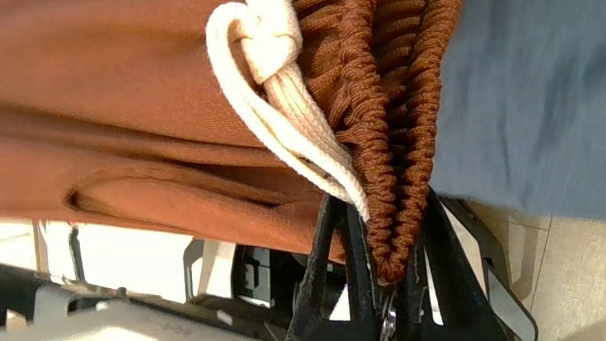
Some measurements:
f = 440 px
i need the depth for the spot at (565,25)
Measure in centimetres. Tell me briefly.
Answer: The depth is 16.5 centimetres.
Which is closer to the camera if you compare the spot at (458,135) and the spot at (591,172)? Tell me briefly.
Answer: The spot at (591,172).
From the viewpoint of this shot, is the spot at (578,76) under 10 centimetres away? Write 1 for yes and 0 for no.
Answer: 0
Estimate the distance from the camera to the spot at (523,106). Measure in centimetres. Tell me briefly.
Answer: The spot at (523,106) sits about 18.0 centimetres away.
